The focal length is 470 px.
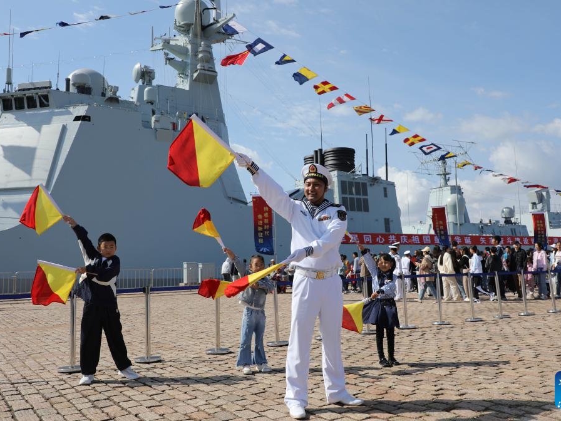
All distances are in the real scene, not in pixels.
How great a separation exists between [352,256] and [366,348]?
21.7 meters

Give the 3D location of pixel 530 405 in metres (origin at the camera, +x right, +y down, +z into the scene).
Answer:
(2.05, 1.60, 3.82)

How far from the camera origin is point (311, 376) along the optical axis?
5279 millimetres

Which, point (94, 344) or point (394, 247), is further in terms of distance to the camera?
point (394, 247)

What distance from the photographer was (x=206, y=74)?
971 inches

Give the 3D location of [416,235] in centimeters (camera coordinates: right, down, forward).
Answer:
(860, 156, 2951)

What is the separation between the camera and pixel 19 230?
17.2 meters

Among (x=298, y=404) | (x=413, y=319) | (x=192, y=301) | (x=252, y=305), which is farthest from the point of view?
(x=192, y=301)

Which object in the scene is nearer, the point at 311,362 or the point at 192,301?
the point at 311,362

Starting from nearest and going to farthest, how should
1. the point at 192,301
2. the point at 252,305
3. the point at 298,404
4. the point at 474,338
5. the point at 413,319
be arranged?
the point at 298,404 → the point at 252,305 → the point at 474,338 → the point at 413,319 → the point at 192,301

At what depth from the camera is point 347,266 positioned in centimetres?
2090

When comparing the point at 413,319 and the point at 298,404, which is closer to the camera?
the point at 298,404

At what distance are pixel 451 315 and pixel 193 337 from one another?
5.90 meters

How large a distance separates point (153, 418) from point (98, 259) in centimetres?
230

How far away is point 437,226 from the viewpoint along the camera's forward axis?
22.1m

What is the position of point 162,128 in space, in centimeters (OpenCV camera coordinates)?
(-510, -356, 2043)

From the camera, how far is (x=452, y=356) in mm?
6080

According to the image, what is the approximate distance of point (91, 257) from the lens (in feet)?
18.1

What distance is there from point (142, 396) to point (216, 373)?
116 centimetres

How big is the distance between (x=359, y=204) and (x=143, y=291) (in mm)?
23484

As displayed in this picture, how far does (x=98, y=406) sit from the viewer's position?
4.25 meters

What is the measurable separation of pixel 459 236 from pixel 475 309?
21.4 metres

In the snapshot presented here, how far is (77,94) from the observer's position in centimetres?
2021
